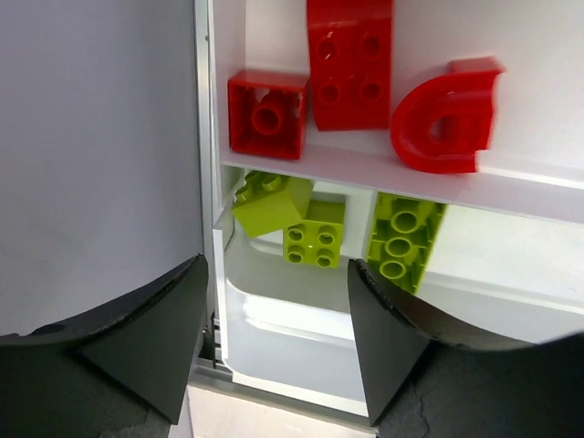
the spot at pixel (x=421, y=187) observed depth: 156 millimeters
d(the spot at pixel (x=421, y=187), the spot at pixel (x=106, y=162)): 137 millimeters
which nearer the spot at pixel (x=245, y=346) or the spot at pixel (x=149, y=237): The spot at pixel (x=149, y=237)
